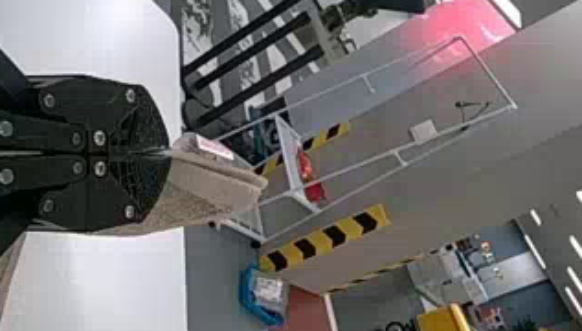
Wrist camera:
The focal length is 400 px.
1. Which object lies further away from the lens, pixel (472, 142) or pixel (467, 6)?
pixel (467, 6)
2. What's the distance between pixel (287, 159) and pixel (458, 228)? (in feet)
3.9 ft
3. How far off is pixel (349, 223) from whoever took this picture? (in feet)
7.2 ft
